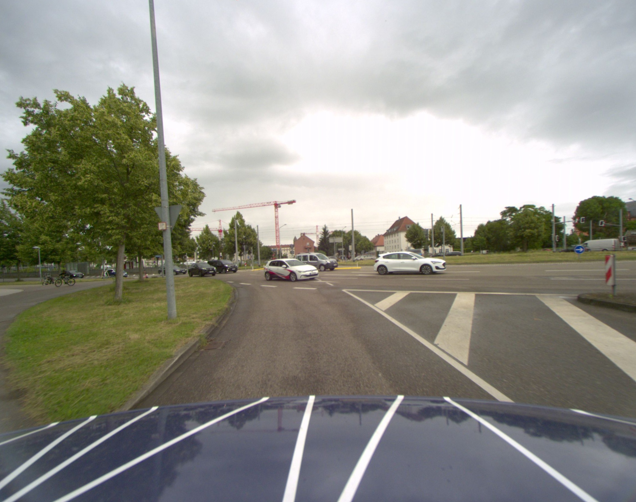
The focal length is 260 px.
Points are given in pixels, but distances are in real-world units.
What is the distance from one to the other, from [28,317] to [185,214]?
9.74 meters

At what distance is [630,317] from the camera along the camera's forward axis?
537 centimetres

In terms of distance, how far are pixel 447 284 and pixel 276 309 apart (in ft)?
26.6

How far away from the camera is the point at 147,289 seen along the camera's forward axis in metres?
17.7

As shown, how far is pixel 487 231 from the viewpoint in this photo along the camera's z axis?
80835 mm

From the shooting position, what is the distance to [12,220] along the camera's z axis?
41.4m

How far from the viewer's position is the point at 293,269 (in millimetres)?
16294

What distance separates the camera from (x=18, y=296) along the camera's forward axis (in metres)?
16.9

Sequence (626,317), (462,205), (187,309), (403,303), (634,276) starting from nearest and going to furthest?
(626,317), (403,303), (187,309), (634,276), (462,205)

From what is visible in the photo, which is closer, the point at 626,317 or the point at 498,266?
the point at 626,317

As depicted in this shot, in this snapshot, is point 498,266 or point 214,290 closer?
point 214,290

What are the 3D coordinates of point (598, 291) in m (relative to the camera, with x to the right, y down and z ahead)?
(9.00, 1.34, 8.54)

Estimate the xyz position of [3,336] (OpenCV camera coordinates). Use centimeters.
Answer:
(-826, 225, 660)

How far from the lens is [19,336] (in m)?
6.33

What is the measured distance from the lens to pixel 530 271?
15.2 meters

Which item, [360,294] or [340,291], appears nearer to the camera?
[360,294]

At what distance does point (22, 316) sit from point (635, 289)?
2106cm

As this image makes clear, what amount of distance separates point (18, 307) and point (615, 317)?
2121cm

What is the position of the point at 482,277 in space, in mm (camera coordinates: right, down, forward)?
(8454, 1412, 13622)

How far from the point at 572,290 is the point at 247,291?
43.4 ft

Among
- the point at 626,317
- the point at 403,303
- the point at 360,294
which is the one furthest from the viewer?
the point at 360,294

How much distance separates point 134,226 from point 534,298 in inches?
586

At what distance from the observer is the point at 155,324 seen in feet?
22.9
